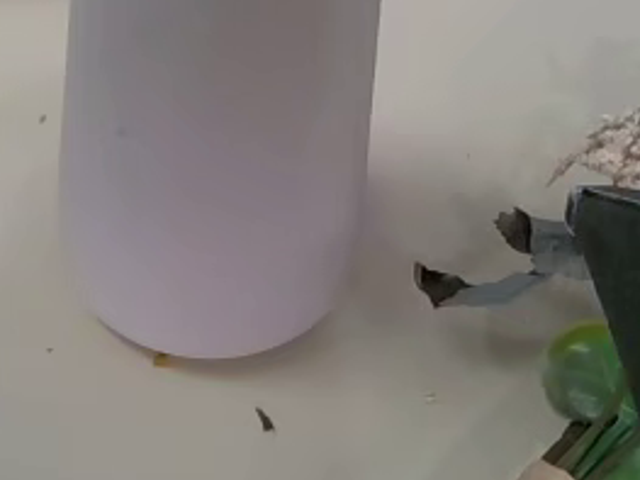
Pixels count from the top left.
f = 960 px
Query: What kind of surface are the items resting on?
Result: The items are resting on a plain, off-white surface with a few small specks of debris.
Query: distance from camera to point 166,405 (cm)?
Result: 24.9
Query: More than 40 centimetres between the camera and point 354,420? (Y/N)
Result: N
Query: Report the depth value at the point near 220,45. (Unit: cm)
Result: 17.9
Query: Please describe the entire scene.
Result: A smooth, pale lavender object with a rounded lower end occupies the left and centre of the view against an off-white surface. At the right edge there is a dark object with torn grey strips beside it, along with a rounded translucent green item and some thin green pieces. Small bits of debris are scattered across the surface.
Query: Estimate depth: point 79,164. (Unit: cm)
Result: 21.6
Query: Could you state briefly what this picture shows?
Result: The picture shows a smooth, pale lavender object on an off-white surface, with a dark object, torn grey strips and green items at the right edge.
